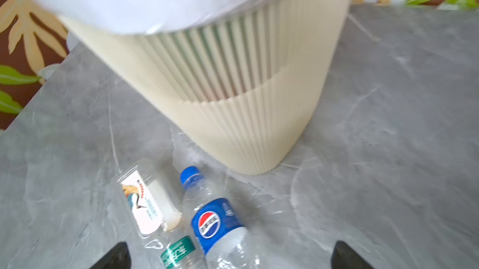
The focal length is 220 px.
- end effector to the blue-label bottle at pixel [215, 226] axial (meters): 0.11
- left or right the blue-label bottle at pixel [215, 226]: left
